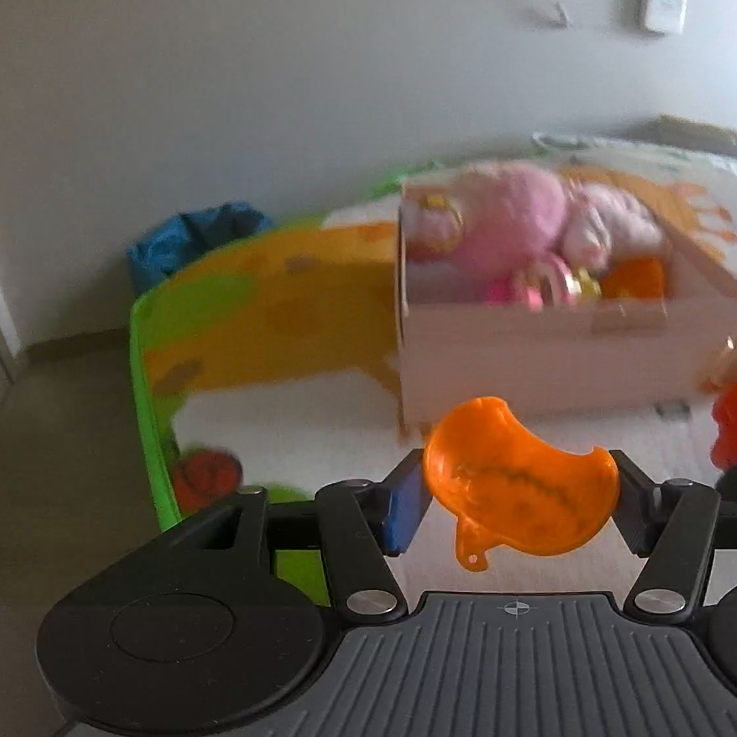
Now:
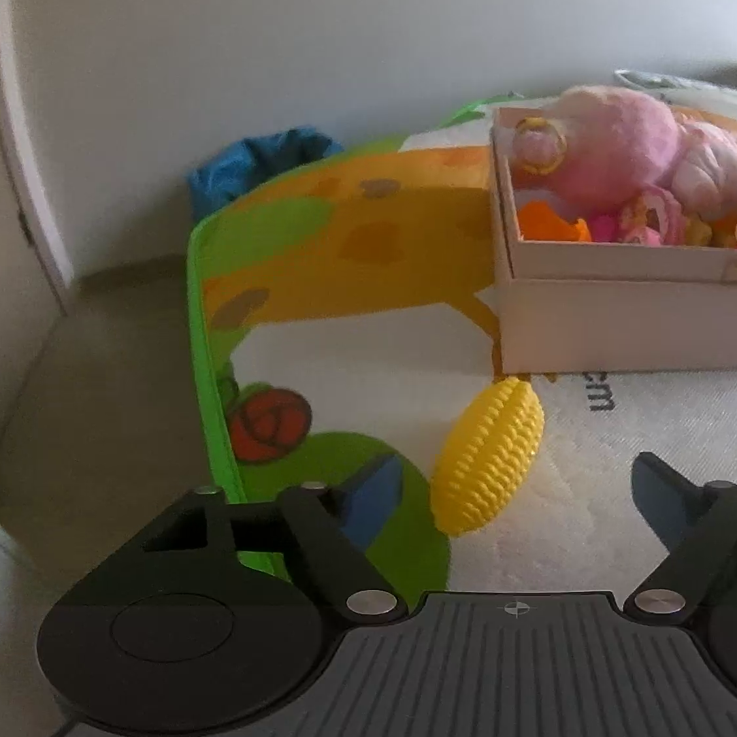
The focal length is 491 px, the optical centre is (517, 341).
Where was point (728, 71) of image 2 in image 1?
[644, 126]
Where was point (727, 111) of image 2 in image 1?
[633, 168]
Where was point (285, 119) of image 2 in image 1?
[219, 194]
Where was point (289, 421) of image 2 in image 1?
[223, 476]
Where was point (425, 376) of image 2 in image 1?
[339, 433]
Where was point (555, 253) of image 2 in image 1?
[439, 320]
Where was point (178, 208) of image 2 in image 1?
[118, 280]
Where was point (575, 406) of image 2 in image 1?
hidden
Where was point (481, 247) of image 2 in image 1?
[391, 317]
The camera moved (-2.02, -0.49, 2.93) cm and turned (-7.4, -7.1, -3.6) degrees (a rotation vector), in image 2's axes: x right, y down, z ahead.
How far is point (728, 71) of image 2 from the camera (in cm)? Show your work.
In image 1: (644, 126)
Lens distortion: too large to triangulate
Depth: about 108.4 cm
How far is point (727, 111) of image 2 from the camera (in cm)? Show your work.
In image 1: (633, 168)
Lens distortion: too large to triangulate
Depth: about 54.5 cm
